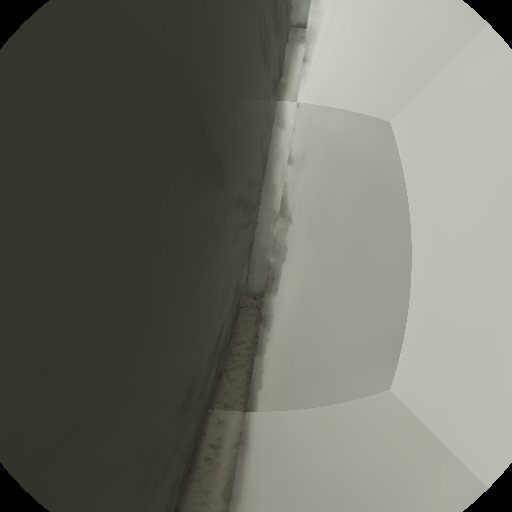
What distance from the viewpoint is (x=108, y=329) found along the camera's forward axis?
0.404 feet

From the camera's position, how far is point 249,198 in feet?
2.796

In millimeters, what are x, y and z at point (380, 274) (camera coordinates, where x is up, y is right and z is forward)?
(-7, 48, 66)

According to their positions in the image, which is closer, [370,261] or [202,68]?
[370,261]

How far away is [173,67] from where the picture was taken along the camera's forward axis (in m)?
0.115

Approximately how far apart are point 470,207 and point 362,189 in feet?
0.235

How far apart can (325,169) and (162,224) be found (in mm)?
181

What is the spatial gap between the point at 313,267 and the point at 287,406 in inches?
5.23

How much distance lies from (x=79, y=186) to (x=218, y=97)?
266 millimetres

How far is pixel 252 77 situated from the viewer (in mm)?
384

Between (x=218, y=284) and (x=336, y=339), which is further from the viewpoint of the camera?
(x=218, y=284)

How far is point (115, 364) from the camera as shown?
129 millimetres

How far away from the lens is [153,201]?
16.8 cm

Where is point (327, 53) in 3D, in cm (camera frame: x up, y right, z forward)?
(32.1, 11.3, 18.1)

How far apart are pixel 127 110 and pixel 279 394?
30.3cm

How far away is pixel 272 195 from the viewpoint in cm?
149.9

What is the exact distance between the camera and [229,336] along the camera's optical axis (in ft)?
3.396

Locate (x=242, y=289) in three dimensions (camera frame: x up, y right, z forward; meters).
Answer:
(-0.230, -0.093, 1.349)

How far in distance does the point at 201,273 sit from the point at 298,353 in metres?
0.258

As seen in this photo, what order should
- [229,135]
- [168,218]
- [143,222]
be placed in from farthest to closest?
[229,135] > [168,218] > [143,222]

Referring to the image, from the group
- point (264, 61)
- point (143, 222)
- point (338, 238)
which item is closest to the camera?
point (338, 238)

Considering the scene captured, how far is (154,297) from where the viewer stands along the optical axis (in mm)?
201
